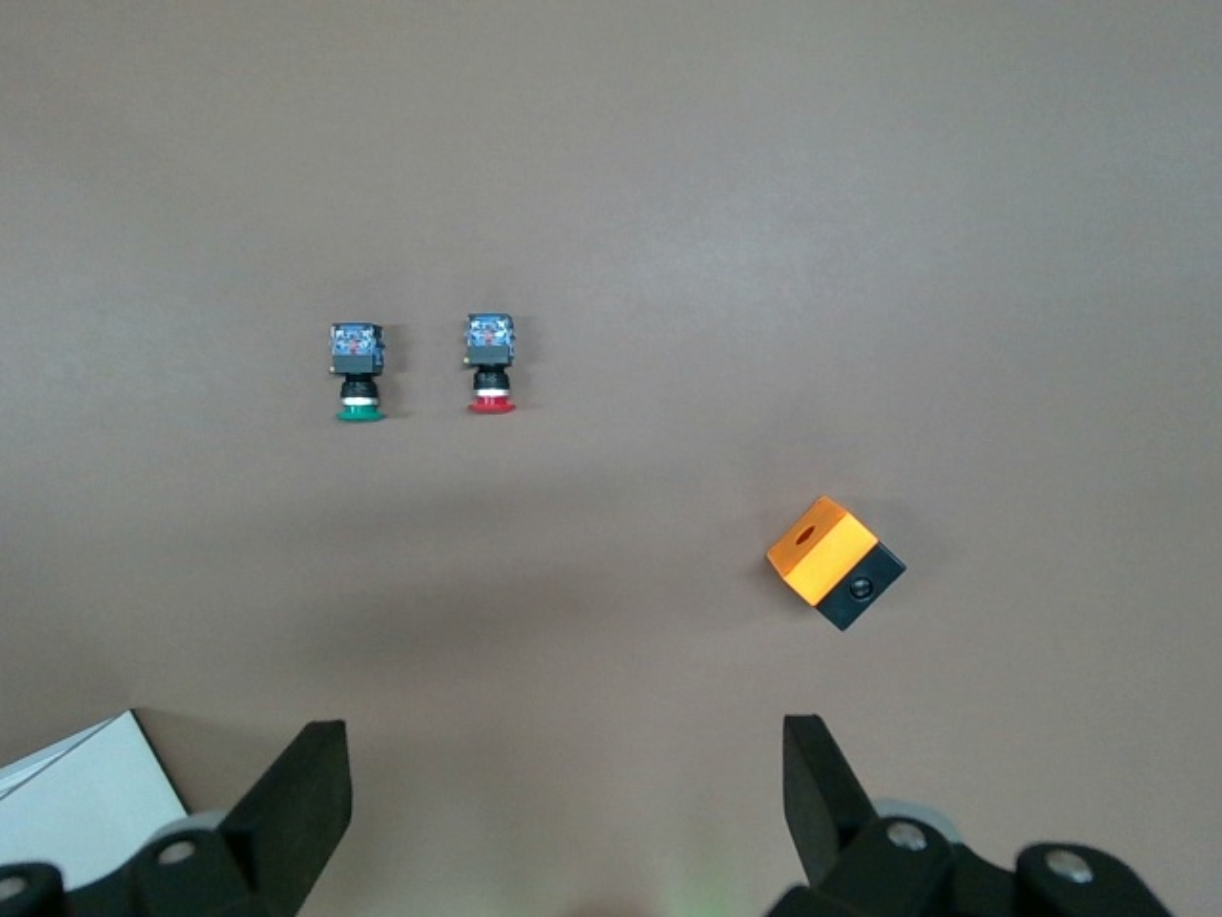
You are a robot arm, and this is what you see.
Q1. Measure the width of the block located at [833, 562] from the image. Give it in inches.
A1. 3.5 in

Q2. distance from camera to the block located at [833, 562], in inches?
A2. 22.3 in

